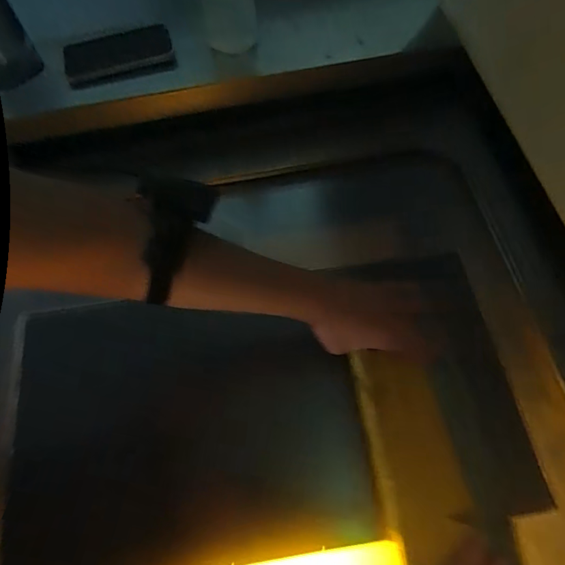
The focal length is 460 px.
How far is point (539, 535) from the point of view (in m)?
0.595

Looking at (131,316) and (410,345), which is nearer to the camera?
(410,345)

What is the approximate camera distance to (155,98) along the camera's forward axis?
2.066 ft

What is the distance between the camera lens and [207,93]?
0.631 m

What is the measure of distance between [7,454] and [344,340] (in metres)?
0.432

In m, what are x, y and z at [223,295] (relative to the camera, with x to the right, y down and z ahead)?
(-0.060, 0.014, 0.465)

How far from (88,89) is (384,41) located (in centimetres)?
52.9

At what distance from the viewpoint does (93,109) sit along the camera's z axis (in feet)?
2.061

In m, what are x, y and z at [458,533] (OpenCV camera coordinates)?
(0.178, 0.254, 0.464)

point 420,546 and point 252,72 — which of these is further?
point 252,72

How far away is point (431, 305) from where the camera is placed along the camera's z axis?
0.543 meters

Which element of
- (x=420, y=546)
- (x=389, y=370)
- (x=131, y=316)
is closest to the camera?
(x=420, y=546)

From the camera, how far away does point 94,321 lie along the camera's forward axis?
691 mm

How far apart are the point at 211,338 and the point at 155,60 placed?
15.83 inches

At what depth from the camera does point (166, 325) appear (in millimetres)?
706

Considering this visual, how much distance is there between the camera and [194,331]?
711mm

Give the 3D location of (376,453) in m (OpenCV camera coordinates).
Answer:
(0.102, 0.186, 0.499)

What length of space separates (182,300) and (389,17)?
2.067ft

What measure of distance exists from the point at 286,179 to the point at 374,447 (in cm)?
40.7

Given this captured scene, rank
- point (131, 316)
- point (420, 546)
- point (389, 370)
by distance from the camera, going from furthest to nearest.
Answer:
point (131, 316)
point (389, 370)
point (420, 546)

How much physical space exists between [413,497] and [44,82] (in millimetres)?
690

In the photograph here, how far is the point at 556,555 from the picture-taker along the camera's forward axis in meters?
0.581

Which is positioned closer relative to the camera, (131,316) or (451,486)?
(451,486)
